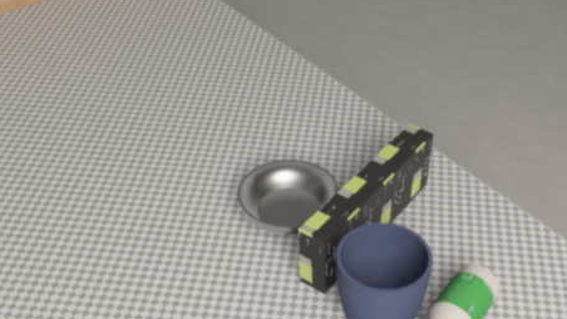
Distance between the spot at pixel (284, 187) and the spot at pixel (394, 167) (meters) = 0.169
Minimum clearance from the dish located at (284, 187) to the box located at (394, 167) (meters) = 0.020
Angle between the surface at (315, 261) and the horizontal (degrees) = 90
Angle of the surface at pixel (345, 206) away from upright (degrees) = 90
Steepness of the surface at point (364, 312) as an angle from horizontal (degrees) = 84
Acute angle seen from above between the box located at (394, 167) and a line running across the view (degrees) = 52
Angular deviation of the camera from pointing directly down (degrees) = 51
